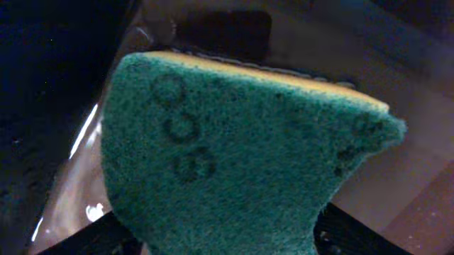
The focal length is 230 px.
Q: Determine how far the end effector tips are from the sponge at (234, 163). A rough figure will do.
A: I'd put it at 4 centimetres.
